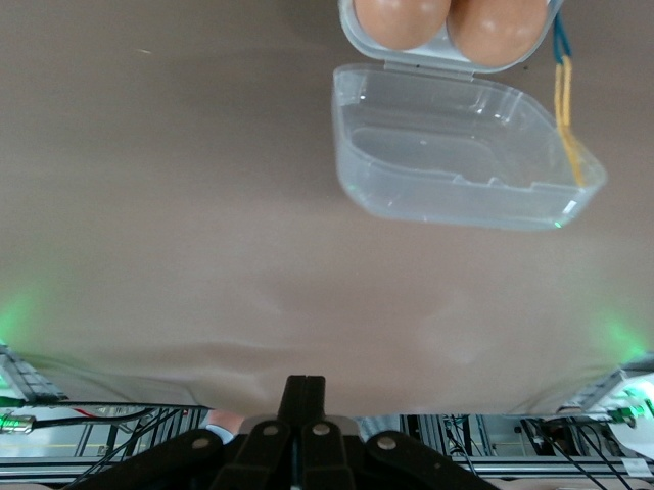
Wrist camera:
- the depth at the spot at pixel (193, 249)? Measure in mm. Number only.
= 355
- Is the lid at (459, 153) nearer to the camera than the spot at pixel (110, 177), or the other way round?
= lid at (459, 153)
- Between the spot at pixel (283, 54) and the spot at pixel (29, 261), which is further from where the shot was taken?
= spot at pixel (29, 261)
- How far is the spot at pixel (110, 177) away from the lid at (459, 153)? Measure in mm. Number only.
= 244
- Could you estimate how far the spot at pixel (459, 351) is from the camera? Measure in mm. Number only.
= 533
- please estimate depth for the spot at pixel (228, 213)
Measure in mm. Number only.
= 323
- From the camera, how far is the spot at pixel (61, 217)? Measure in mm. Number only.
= 319
